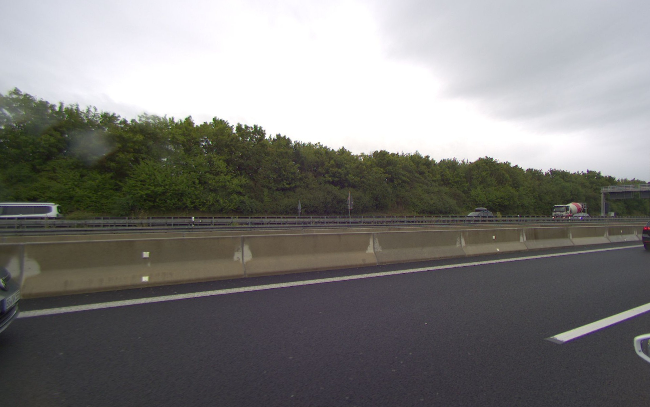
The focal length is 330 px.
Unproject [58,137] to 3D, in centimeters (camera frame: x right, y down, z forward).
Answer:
(-3028, -741, 3754)

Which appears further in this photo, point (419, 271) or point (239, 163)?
point (239, 163)

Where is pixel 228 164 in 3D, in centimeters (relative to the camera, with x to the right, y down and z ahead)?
(-1352, -548, 4552)

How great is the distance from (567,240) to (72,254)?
16.7 m

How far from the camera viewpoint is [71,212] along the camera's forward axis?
72.2 ft

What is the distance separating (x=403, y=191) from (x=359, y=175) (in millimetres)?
8707

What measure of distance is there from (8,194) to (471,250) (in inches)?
1679

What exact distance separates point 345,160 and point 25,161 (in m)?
41.0

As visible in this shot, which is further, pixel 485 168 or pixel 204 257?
pixel 485 168

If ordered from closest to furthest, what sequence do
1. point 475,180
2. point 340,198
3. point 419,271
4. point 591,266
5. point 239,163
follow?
point 419,271 < point 591,266 < point 239,163 < point 340,198 < point 475,180

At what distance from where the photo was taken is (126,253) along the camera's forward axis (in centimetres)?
596

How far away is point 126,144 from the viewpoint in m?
39.3

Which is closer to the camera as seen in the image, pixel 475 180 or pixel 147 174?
pixel 147 174

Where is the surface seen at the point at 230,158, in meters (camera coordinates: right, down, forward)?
(-13.58, -6.35, 46.82)

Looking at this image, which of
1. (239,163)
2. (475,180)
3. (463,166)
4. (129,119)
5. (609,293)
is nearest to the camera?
(609,293)

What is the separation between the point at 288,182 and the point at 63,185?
2642 cm

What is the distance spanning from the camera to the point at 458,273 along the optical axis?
7.41m

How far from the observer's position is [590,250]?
1200 centimetres

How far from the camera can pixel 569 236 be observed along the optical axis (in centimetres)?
1426

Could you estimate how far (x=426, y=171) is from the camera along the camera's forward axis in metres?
69.7

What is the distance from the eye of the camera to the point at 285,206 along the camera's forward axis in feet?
153

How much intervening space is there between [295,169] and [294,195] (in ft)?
13.7

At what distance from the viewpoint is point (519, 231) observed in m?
12.4
